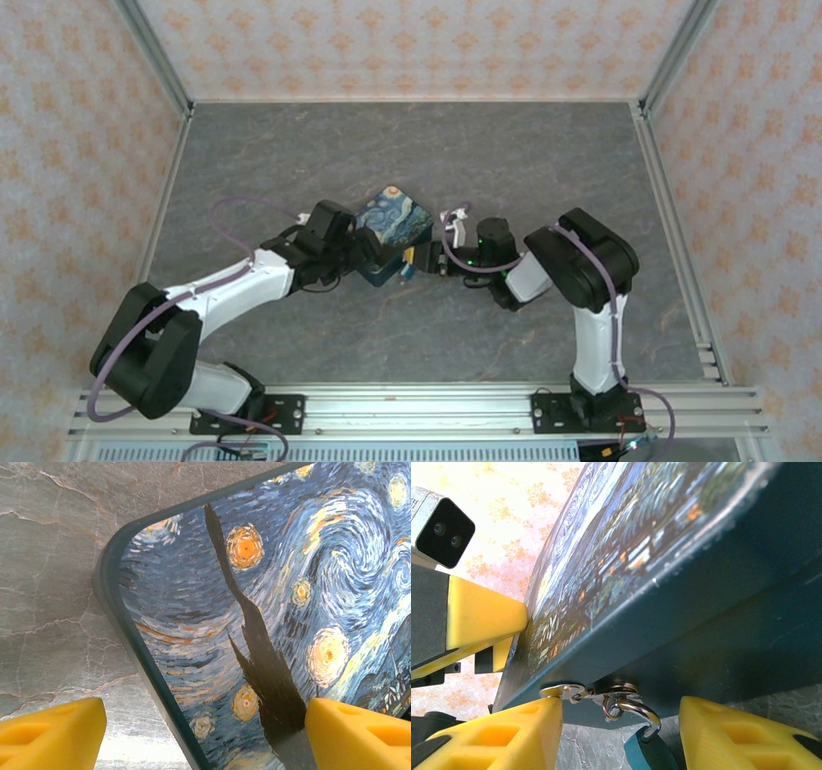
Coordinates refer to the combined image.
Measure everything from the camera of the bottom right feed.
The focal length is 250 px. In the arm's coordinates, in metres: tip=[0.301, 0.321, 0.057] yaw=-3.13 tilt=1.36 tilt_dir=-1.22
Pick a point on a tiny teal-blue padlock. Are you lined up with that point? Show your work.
Tiny teal-blue padlock: pixel (641, 753)
Where the gripper would land, going straight down: (620, 708)
Gap right in the picture ≈ -0.013 m (as if seen from straight overhead; perspective puts the point's pixel right of the landing spot)
Gap up in the picture ≈ -0.011 m
Picture right, in the arm's axes = (cos(yaw), sin(yaw)) = (cos(-3.13), sin(-3.13)) = (-1.000, -0.012)
Picture up, in the arm's axes = (-sin(yaw), cos(yaw)) = (0.012, -1.000)
Move = gap right × picture right + gap up × picture up = -0.013 × (-1.000, -0.012) + (-0.011) × (0.012, -1.000) = (0.013, 0.011) m
Target = tip + move = (0.301, 0.321) + (0.013, 0.011) = (0.314, 0.332) m
Length of the move = √(0.013² + 0.011²) = 0.017 m
Lined up (within 0.02 m)? 0.017 < 0.02, so yes
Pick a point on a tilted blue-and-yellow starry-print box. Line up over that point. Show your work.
Tilted blue-and-yellow starry-print box: pixel (668, 590)
Where the gripper would land, going straight down: (620, 708)
Gap right in the picture ≈ 0.059 m
Gap up in the picture ≈ -0.005 m (as if seen from straight overhead; perspective puts the point's pixel above the landing spot)
Picture right, in the arm's axes = (cos(yaw), sin(yaw)) = (cos(-3.13), sin(-3.13)) = (-1.000, -0.012)
Picture up, in the arm's axes = (-sin(yaw), cos(yaw)) = (0.012, -1.000)
Move = gap right × picture right + gap up × picture up = 0.059 × (-1.000, -0.012) + (-0.005) × (0.012, -1.000) = (-0.059, 0.004) m
Target = tip + move = (0.301, 0.321) + (-0.059, 0.004) = (0.242, 0.325) m
Length of the move = √((-0.059)² + 0.004²) = 0.059 m
Lined up to begin with (within 0.02 m)? 0.059 ≥ 0.02, so no
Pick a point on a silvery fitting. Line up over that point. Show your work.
Silvery fitting: pixel (620, 689)
Where the gripper would land, going straight down: (620, 708)
Gap right in the picture ≈ 0.009 m
Gap up in the picture ≈ 0.002 m
Picture right, in the arm's axes = (cos(yaw), sin(yaw)) = (cos(-3.13), sin(-3.13)) = (-1.000, -0.012)
Picture up, in the arm's axes = (-sin(yaw), cos(yaw)) = (0.012, -1.000)
Move = gap right × picture right + gap up × picture up = 0.009 × (-1.000, -0.012) + 0.002 × (0.012, -1.000) = (-0.009, -0.002) m
Target = tip + move = (0.301, 0.321) + (-0.009, -0.002) = (0.292, 0.319) m
Length of the move = √((-0.009)² + (-0.002)²) = 0.009 m
Lined up to begin with (within 0.02 m)? 0.009 < 0.02, so yes
